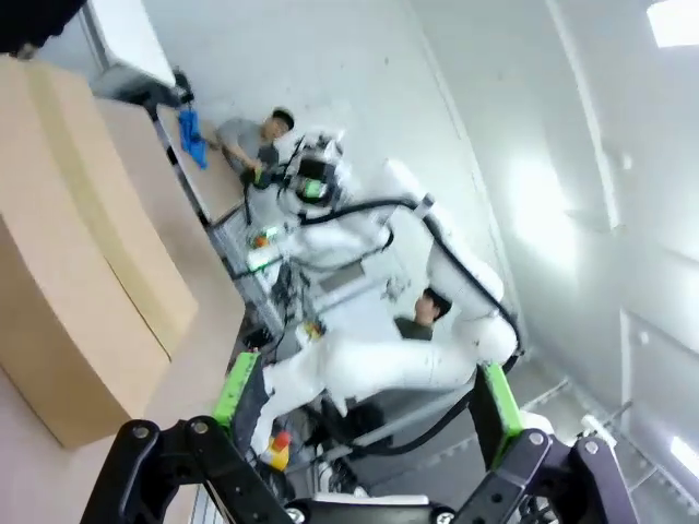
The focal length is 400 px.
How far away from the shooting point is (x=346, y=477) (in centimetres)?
113.7

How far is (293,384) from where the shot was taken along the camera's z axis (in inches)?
32.48

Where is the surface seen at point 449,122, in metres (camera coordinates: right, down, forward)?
(0.815, -1.186, 3.028)

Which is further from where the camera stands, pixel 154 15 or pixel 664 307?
pixel 154 15

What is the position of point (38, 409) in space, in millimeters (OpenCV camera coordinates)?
(-272, 124, 254)

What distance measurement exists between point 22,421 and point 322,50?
3.048m

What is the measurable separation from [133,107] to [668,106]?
1.894m

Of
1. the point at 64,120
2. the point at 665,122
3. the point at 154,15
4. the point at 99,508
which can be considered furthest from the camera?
the point at 154,15

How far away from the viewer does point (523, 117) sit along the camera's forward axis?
2241mm

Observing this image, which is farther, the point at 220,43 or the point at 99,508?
the point at 220,43

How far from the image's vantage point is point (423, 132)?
3.033m

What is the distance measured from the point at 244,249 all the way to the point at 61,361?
62.80 inches

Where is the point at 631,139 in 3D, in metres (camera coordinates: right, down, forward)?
(1.332, -0.608, 1.468)

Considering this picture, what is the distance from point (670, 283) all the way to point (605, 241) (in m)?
0.518

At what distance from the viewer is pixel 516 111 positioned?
2277 millimetres

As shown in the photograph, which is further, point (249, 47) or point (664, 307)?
point (249, 47)

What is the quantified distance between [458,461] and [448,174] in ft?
7.453

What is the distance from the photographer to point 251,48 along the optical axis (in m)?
2.621

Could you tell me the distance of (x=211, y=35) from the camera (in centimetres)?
252.5

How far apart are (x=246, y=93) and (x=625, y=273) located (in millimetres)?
2877

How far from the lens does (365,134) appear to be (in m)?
2.986

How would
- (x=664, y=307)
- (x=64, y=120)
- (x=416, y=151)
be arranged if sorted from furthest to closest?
1. (x=416, y=151)
2. (x=664, y=307)
3. (x=64, y=120)

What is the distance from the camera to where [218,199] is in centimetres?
179.0
